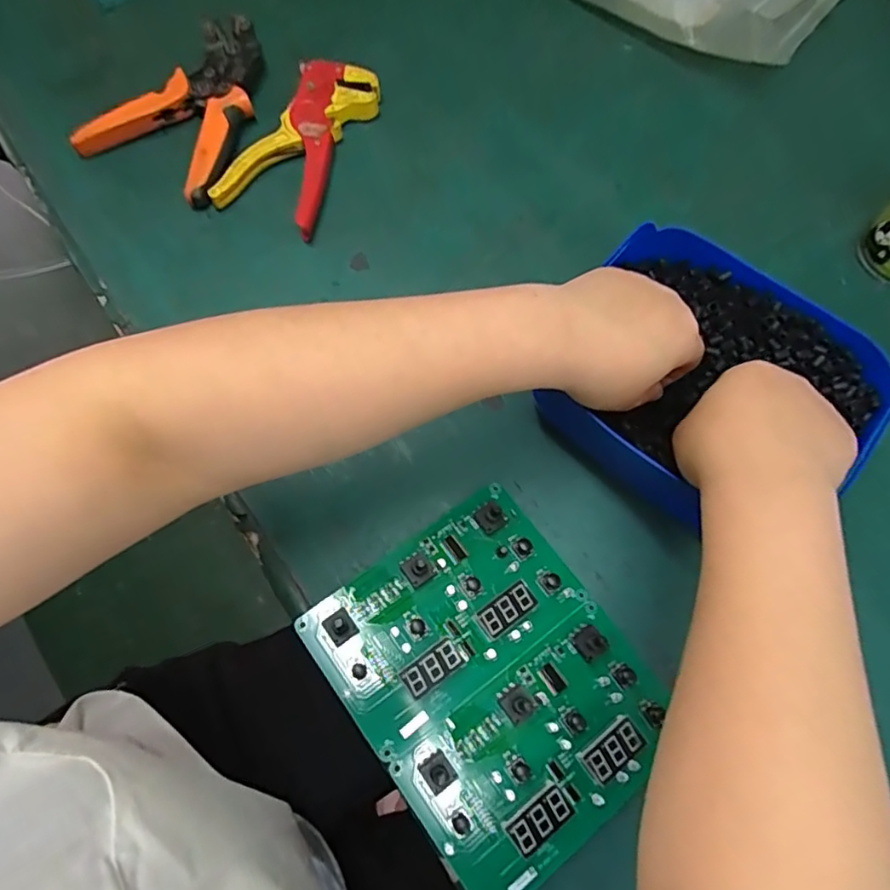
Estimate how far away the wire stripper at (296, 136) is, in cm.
48.0
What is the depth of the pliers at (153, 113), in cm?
49.0
